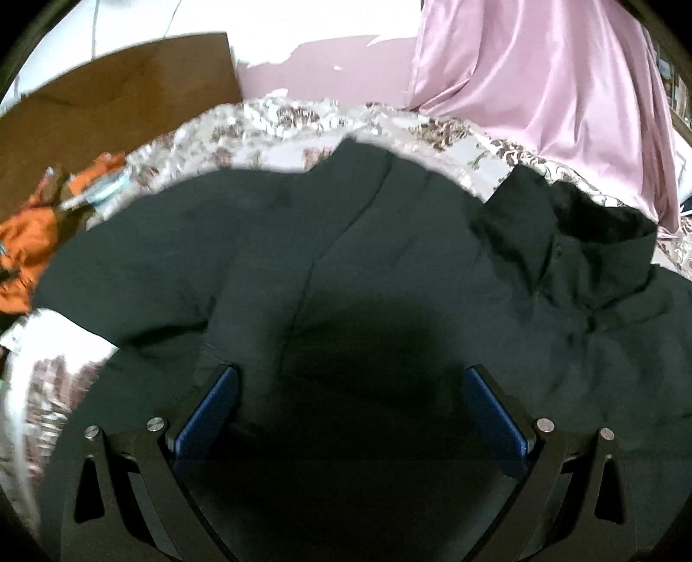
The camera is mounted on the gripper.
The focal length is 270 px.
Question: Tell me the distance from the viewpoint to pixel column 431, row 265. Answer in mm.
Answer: Around 166 millimeters.

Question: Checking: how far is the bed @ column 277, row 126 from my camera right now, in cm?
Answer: Around 67.8 centimeters.

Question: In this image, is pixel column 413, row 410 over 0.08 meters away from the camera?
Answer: Yes.

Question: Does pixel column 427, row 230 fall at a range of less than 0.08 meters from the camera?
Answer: No.

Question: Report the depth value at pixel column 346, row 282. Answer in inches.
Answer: Around 5.8 inches.

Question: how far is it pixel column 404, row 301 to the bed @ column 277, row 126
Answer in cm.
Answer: Around 77.7 centimeters.

